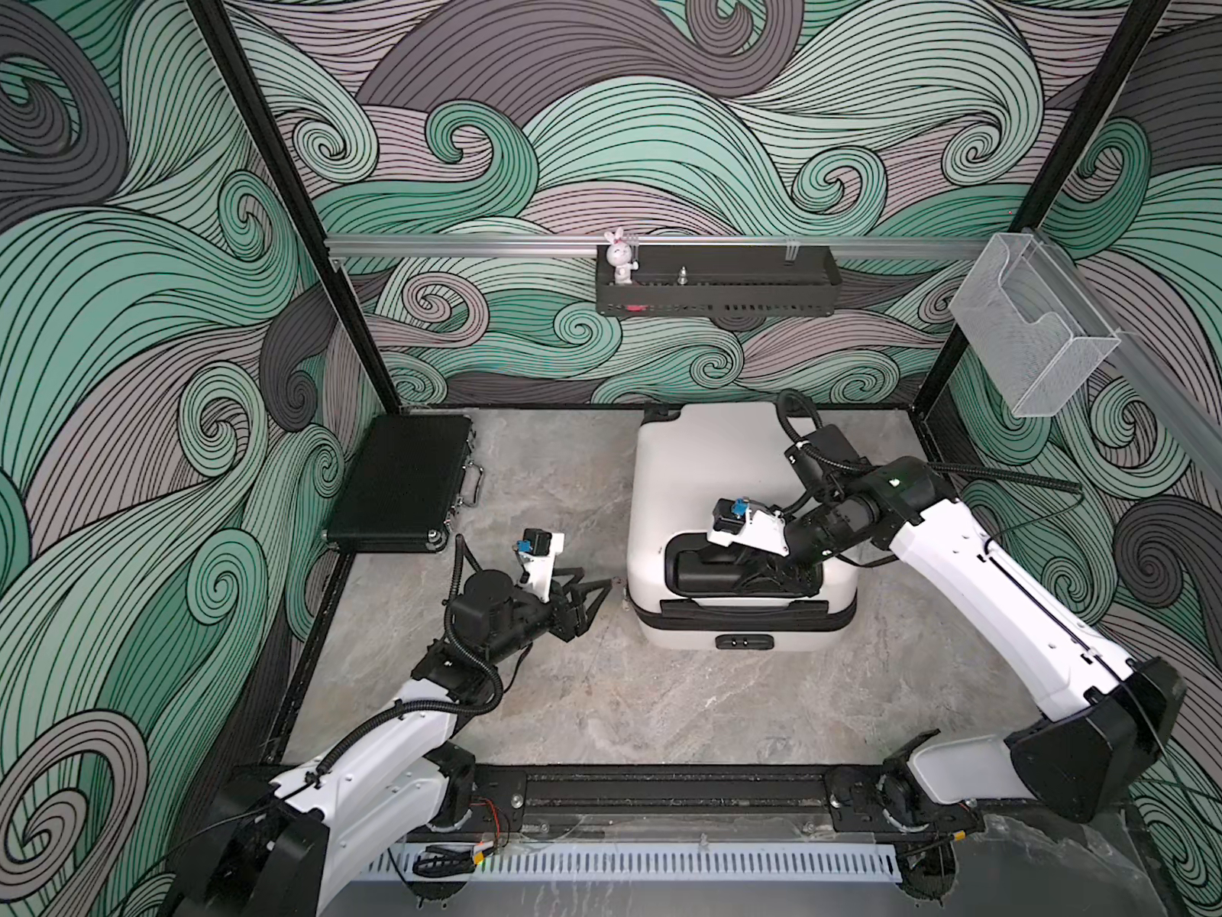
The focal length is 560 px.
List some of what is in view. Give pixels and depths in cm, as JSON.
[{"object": "black flat case", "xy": [404, 477], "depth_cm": 104.9}, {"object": "white slotted cable duct", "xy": [761, 859], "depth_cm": 71.0}, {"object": "black base rail", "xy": [878, 795], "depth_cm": 74.5}, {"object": "white bunny figurine", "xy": [619, 253], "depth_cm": 89.8}]
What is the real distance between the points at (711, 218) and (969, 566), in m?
0.71
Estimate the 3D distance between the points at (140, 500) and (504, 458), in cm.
59.5
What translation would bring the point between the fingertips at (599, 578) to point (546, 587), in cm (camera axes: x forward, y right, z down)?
-8.8, -6.3, -0.8
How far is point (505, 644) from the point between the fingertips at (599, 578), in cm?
17.4
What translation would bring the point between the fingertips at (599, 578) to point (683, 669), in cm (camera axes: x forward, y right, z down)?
6.1, 12.9, 15.7
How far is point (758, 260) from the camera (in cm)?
97.2
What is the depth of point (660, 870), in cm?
70.1
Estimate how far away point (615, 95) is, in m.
0.81
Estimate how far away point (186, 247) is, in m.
0.70
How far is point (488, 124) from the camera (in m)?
0.84
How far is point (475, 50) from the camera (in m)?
0.77
